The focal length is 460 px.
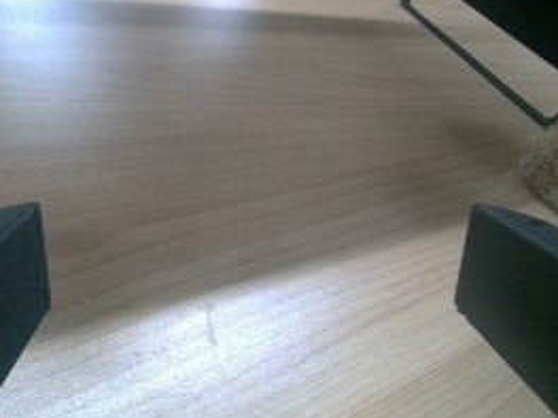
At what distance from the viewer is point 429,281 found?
8.15 inches

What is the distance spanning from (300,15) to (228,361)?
0.28 metres

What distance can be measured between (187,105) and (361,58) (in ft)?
0.53

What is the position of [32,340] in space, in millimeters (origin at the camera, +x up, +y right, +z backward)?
(-38, -71, -126)

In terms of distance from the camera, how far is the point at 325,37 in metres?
0.34

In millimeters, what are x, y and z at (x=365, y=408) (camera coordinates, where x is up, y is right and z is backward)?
(-64, 27, -155)

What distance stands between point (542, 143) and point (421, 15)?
0.643ft

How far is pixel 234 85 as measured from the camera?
25.4 cm

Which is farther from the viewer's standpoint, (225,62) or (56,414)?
(225,62)

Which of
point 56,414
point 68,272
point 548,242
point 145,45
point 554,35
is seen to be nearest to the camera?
point 548,242

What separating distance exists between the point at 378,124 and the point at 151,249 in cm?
17.1

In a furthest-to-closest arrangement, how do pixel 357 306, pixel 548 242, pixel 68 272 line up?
pixel 357 306 → pixel 68 272 → pixel 548 242

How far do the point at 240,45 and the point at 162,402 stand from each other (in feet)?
0.73

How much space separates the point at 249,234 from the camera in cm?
18.5

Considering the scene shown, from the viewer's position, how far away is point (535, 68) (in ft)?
1.46

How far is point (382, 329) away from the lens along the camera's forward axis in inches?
7.07

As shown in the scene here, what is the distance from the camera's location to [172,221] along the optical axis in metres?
0.17

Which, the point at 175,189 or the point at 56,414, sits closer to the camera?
the point at 56,414

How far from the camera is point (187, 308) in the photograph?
15.3 cm

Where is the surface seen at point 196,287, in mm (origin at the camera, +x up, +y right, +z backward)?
(-27, -29, -160)

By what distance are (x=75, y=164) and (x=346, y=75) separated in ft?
0.65

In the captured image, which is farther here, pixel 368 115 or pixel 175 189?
pixel 368 115

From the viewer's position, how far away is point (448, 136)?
0.989 feet
